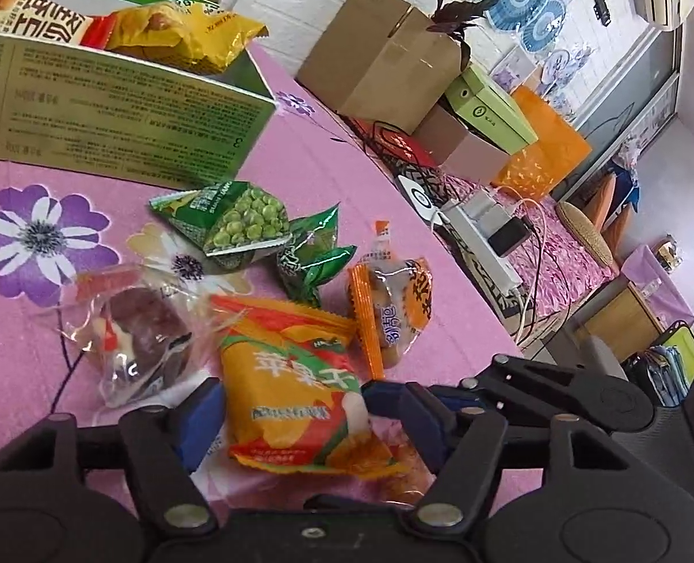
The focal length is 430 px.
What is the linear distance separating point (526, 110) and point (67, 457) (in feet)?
4.147

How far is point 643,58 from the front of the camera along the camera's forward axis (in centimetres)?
158.4

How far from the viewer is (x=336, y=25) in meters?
0.717

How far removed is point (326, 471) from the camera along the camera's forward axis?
0.464ft

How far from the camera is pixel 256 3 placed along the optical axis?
61.1 cm

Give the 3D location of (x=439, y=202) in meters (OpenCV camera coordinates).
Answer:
(0.169, -0.143, 0.753)

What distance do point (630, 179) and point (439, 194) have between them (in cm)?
249.0

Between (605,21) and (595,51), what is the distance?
6.72 inches

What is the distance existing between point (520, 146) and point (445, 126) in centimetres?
27.2

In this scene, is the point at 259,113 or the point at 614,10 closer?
the point at 259,113

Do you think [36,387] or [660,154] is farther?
[660,154]

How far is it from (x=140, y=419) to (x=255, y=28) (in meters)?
0.246

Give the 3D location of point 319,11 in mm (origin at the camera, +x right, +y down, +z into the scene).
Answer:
(-42, -509, 692)

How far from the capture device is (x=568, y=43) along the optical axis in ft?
3.939

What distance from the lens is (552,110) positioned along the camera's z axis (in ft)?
3.448

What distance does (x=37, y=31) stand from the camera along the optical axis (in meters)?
0.145

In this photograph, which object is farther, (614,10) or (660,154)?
(660,154)

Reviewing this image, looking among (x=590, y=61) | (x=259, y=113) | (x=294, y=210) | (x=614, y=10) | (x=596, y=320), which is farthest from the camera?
(x=596, y=320)

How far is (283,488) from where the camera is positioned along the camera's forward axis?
0.146 metres

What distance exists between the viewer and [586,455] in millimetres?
82

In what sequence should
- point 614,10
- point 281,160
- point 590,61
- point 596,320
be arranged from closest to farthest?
point 281,160 < point 614,10 < point 590,61 < point 596,320

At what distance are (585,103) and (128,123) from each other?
2067 millimetres

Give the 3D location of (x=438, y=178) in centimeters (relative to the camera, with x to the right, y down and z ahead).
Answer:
(19.0, -21.2, 85.5)
